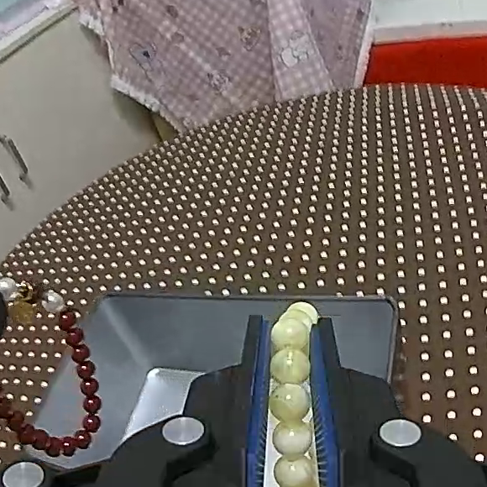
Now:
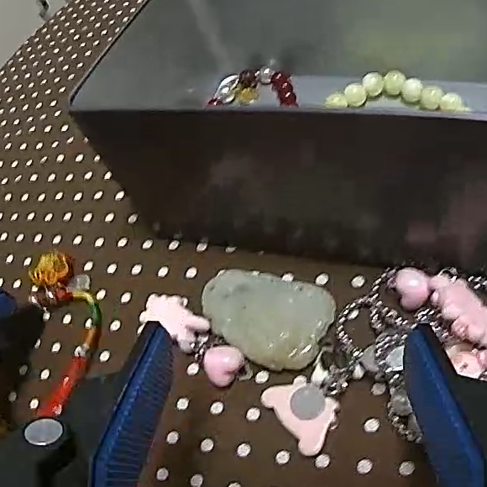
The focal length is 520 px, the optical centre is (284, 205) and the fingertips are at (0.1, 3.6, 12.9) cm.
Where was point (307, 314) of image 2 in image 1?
out of view
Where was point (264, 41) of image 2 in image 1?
[179, 347]
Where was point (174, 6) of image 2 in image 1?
[101, 329]
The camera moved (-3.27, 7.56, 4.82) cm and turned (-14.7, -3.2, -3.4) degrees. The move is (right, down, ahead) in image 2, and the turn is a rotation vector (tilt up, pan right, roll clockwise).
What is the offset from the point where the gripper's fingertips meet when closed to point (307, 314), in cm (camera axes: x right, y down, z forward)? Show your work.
Match in image 1: out of view, so can't triangulate
Depth ≈ 15.3 cm
Right of the camera = (x − centre x) × depth / focal length = (307 − 284) × 15.3 / 520 = 0.7 cm
Down from the camera = (y − centre y) × depth / focal length = (314 − 205) × 15.3 / 520 = 3.2 cm
Offset = (right, down, depth) − fingertips = (0.7, 3.2, 15.3) − (0.1, 3.6, 12.9) = (0.6, -0.4, 2.4) cm
Is that point where the fingertips would close? no
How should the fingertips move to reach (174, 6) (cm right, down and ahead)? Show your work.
Match in image 1: (101, 329)
Lens distortion: too large to triangulate
Depth ≈ 19.7 cm
Right of the camera ≈ -4.5 cm
Down from the camera ≈ -8.1 cm
Offset = (right, down, depth) − fingertips = (-4.5, -8.1, 19.7) − (0.1, 3.6, 12.9) = (-4.6, -11.7, 6.8) cm
Is that point where the fingertips would close? no
